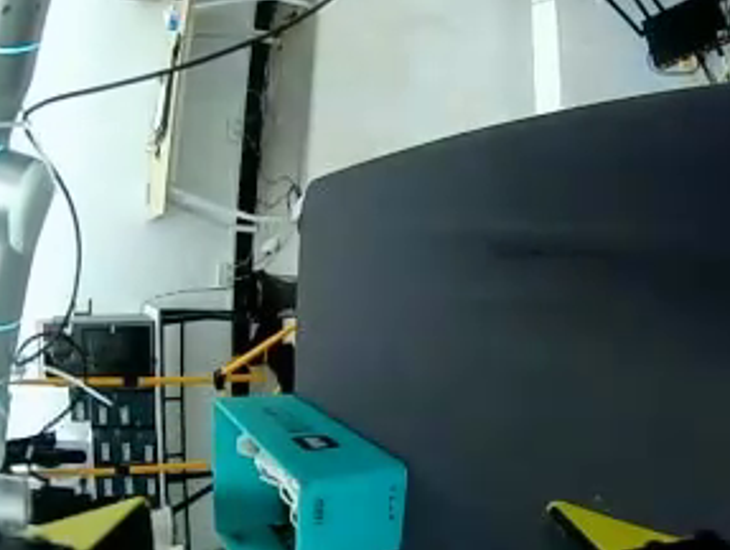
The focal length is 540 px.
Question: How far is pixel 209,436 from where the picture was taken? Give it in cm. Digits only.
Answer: 332

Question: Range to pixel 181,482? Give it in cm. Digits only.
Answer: 324

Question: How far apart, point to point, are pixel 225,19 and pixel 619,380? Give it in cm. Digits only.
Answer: 370

